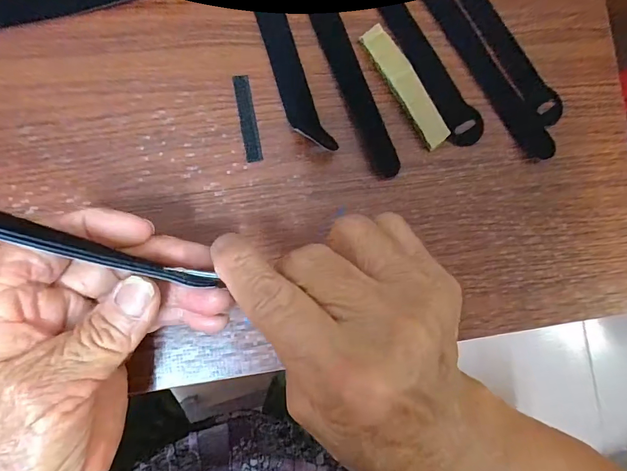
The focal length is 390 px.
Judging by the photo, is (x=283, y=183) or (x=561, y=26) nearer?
(x=283, y=183)

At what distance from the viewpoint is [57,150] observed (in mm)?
223

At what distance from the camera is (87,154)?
226mm

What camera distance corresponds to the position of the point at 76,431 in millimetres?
142

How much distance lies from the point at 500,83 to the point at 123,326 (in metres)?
0.274

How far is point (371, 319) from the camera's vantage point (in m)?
0.124

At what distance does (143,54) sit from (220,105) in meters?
0.056

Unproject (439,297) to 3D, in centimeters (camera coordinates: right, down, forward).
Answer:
(4.3, 2.1, 13.3)

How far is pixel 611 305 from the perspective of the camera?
0.270m

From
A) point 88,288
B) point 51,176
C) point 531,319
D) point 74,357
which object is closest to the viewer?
point 74,357

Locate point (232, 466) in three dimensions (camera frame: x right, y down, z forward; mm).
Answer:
(-53, 152, 255)

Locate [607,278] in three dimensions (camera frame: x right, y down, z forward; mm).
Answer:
(206, 30, 270)

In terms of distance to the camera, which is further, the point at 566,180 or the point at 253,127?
the point at 566,180

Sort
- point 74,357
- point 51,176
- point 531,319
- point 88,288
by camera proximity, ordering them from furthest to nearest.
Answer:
point 531,319, point 51,176, point 88,288, point 74,357

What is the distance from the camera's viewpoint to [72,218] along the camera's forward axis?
0.158 m

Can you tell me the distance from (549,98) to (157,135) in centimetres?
26.5

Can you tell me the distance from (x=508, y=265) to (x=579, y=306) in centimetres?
6.1

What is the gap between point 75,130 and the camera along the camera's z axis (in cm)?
22.6

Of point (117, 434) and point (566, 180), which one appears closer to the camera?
point (117, 434)

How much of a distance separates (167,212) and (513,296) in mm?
226

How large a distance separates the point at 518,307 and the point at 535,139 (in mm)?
114

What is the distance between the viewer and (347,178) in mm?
246

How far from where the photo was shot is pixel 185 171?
0.765 ft
